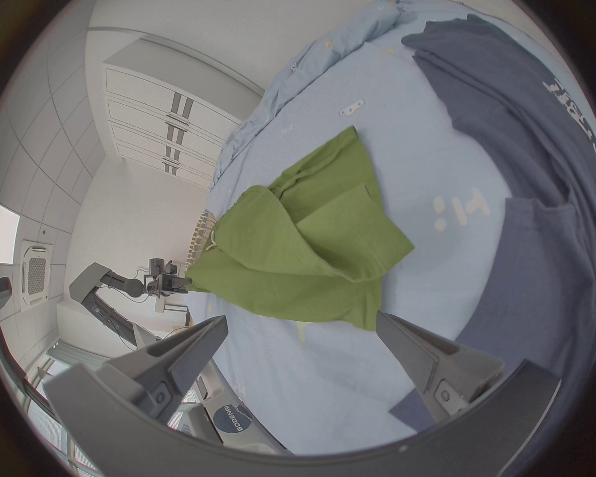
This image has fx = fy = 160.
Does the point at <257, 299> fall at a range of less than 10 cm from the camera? No.
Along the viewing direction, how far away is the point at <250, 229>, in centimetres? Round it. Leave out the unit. 26
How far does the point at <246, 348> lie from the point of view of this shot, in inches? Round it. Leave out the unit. 10
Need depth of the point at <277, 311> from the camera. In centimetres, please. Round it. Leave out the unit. 20
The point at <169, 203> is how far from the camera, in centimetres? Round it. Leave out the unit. 220
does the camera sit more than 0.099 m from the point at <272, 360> Yes.
